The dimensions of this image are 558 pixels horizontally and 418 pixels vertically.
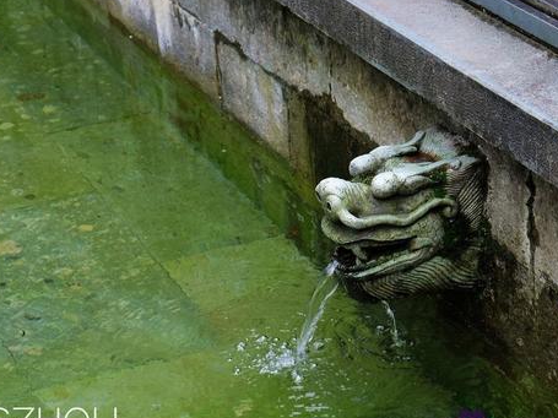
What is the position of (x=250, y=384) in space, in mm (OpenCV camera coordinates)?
(-104, 649, 5466)

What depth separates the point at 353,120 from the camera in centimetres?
594

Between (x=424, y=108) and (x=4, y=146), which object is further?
(x=4, y=146)

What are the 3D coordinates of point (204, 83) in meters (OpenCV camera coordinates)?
(-0.38, -0.63, 7.46)

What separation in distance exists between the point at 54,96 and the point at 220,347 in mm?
2666

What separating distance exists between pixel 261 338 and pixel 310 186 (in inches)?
40.2

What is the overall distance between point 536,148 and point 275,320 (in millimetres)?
1659

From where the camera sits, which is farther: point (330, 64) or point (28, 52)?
point (28, 52)

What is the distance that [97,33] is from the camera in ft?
28.2

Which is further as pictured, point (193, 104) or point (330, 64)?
point (193, 104)

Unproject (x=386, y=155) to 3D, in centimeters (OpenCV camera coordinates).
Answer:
(37, -19, 510)

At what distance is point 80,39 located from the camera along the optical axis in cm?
859

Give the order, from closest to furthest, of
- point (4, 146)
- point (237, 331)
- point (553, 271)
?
point (553, 271) < point (237, 331) < point (4, 146)

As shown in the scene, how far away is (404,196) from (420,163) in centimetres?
16

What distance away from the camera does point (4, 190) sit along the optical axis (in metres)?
6.93

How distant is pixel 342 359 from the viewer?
5.57 m

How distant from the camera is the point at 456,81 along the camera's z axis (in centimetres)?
489

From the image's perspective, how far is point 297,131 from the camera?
21.4ft

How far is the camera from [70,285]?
6.14m

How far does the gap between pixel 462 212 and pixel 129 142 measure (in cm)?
271

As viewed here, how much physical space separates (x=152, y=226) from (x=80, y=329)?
0.88 metres

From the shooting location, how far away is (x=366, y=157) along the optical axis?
200 inches

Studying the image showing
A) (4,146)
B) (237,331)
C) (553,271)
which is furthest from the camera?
(4,146)
